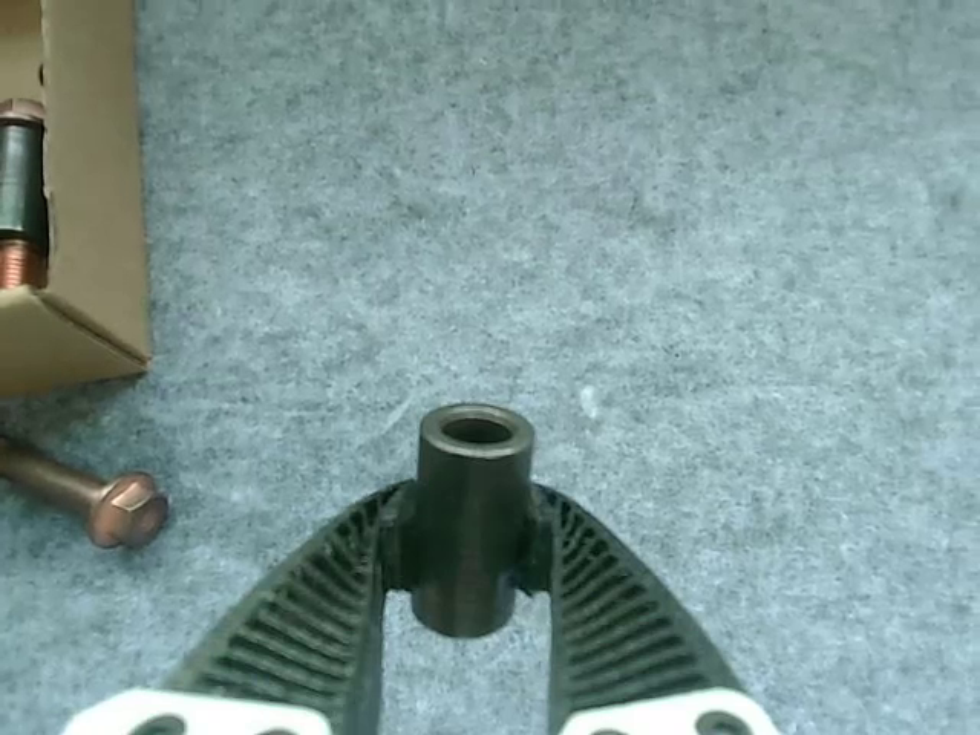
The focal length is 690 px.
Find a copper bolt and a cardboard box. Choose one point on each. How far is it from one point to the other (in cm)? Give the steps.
Copper bolt: at (124, 509), depth: about 17.2 cm
Cardboard box: at (80, 329), depth: about 16.8 cm
Gap across the image: about 4.5 cm
Depth gap = 17.2 - 16.8 = 0.4 cm
Total distance = sqrt(gap across the image^2 + depth gap^2) = sqrt(4.5^2 + 0.4^2) = 4.5 cm
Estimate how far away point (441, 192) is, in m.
0.215
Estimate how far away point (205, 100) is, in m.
0.227
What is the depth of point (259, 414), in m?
0.195
